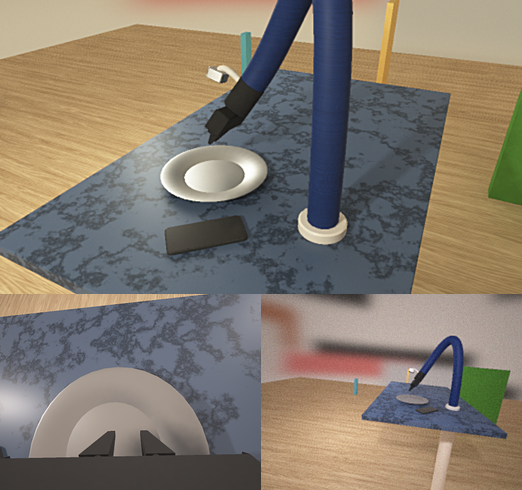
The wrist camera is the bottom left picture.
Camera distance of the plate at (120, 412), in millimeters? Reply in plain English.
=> Relative to the camera, the plate at (120, 412) sits at a depth of 207 millimeters.
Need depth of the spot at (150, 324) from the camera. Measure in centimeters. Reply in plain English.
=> From the viewpoint of this photo, the spot at (150, 324) is 24.4 centimeters away.
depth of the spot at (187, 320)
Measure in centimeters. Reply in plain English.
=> In camera coordinates, the spot at (187, 320) has a depth of 22.9 centimeters.
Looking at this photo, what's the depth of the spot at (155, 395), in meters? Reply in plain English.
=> From the lens, the spot at (155, 395) is about 0.193 meters away.
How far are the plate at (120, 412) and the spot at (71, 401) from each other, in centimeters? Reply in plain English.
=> A string stretched from the plate at (120, 412) to the spot at (71, 401) would measure 7.9 centimeters.
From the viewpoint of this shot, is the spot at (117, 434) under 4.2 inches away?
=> no
